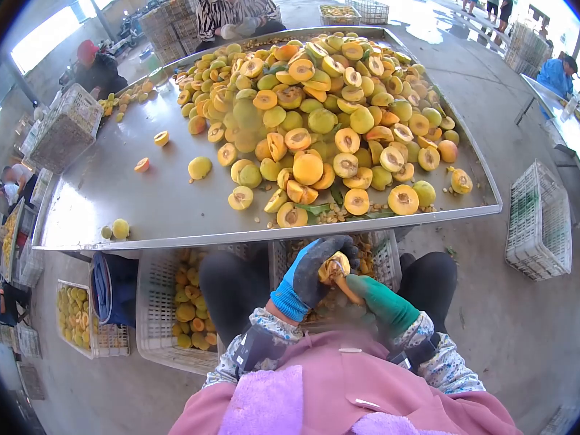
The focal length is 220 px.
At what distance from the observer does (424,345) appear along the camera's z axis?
0.272 metres

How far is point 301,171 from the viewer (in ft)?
1.613

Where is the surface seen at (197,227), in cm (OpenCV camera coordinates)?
(-23.7, 2.6, 53.8)

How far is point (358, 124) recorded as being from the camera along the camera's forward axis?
477mm

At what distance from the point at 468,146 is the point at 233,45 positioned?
3.206 ft

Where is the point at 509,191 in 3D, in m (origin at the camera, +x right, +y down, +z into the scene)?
(1.224, -0.151, 0.785)

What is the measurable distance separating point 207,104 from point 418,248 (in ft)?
3.084

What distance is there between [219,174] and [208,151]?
0.109m

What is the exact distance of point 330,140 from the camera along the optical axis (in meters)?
0.511

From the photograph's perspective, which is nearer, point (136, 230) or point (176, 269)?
point (136, 230)

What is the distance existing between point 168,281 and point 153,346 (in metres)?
0.277

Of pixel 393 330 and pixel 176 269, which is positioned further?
pixel 176 269

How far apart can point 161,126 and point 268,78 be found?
22.15 inches

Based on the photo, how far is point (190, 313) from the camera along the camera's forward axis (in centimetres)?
76.7

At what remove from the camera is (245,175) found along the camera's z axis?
0.528 meters

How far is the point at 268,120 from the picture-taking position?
19.92 inches

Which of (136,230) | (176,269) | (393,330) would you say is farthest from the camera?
(176,269)

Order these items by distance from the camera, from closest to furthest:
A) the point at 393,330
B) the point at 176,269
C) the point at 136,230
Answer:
the point at 393,330
the point at 136,230
the point at 176,269

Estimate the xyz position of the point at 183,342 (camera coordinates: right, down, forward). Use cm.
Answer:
(-44.5, 51.1, 73.9)

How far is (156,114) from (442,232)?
1409 millimetres

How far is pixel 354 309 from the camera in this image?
0.319 m

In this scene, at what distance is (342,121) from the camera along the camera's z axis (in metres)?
0.515
